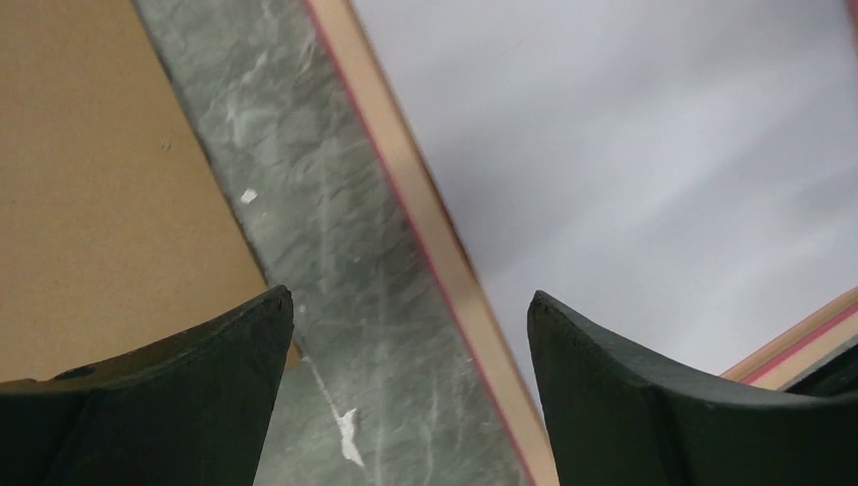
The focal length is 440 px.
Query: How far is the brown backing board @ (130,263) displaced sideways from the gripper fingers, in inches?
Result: It comes to 5.1 in left.
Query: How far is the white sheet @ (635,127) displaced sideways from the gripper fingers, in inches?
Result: It comes to 5.1 in right.
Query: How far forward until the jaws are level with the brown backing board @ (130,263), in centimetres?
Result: Estimated 3.6 cm.
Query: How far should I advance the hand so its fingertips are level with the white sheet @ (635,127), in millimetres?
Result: Approximately 139 mm.
